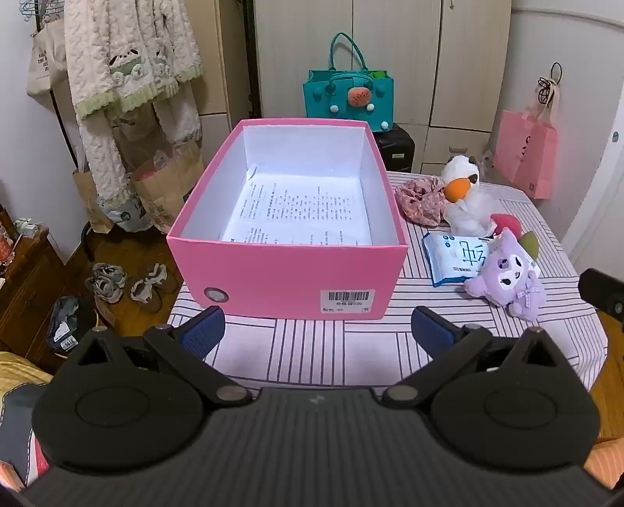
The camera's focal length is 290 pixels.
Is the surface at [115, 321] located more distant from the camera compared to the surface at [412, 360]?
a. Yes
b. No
a
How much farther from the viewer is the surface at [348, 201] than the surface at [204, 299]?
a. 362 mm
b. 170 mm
b
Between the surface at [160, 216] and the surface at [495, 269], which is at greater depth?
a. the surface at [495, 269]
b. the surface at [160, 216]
b
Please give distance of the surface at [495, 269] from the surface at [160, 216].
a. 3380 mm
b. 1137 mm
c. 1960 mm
b
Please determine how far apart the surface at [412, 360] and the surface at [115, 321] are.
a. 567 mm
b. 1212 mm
b
